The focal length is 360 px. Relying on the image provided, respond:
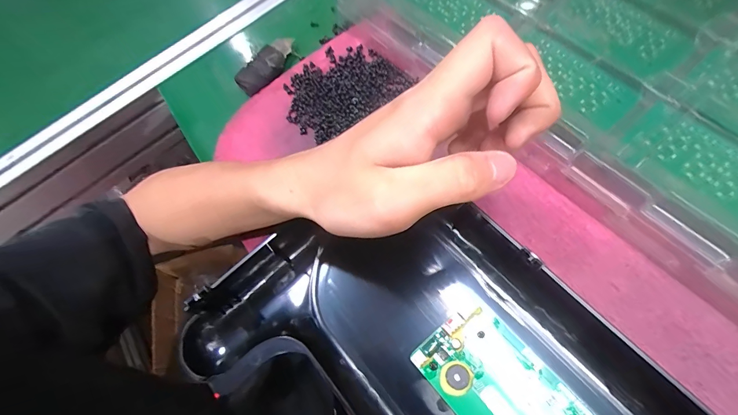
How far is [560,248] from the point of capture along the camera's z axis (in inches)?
9.81

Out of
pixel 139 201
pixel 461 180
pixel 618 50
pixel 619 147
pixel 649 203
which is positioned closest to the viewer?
pixel 461 180

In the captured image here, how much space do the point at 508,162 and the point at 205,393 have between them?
1.117 ft

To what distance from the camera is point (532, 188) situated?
27.0 cm

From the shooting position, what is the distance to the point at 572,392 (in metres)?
0.21

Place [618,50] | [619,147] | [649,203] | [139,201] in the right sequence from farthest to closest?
[139,201] → [618,50] → [619,147] → [649,203]

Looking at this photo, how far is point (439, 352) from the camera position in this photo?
23.0 cm

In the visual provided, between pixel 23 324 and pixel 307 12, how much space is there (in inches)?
13.95

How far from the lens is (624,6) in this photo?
0.937ft

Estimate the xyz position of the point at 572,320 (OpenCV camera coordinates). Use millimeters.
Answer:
(129, 72, 226)

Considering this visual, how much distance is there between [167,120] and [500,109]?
0.42 meters

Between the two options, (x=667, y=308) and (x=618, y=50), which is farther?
(x=618, y=50)

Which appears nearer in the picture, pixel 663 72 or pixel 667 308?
pixel 667 308

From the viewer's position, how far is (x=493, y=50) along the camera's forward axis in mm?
136

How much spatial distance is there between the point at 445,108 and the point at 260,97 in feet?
0.82

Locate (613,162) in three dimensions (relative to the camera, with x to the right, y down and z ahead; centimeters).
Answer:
(16.4, -3.0, 23.9)

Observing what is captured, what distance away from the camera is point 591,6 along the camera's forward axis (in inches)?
11.38

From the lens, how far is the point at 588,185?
247mm

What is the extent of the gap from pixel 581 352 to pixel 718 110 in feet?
0.62

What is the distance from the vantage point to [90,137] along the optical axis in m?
0.41

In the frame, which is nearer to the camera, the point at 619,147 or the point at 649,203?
the point at 649,203

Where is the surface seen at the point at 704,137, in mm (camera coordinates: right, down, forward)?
(223, -47, 237)

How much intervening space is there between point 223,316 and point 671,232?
297mm
